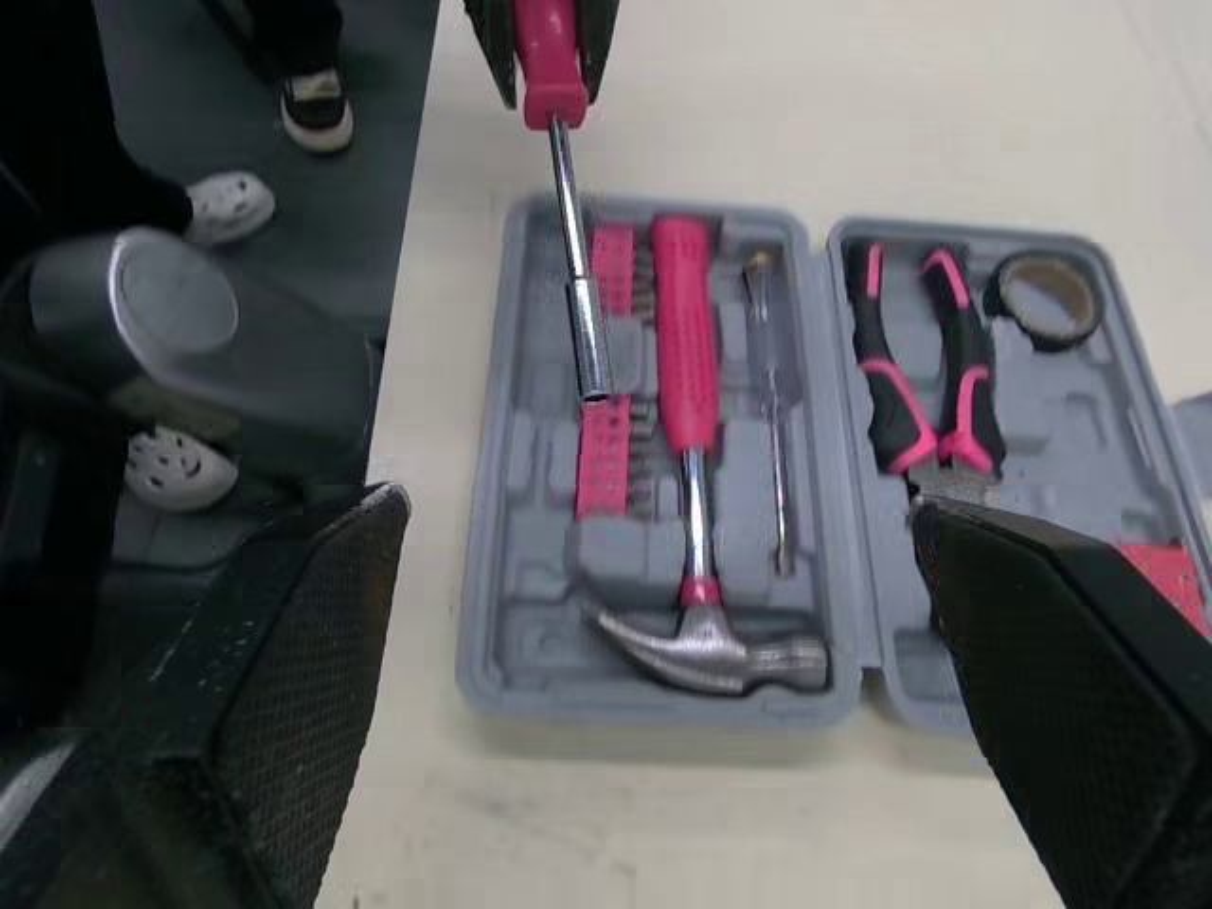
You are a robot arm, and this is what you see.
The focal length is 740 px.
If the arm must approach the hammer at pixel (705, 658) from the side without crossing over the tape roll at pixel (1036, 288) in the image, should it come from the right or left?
left
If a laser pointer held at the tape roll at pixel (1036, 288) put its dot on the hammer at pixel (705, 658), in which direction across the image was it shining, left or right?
left
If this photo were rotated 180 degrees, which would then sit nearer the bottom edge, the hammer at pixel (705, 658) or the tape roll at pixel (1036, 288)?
the tape roll
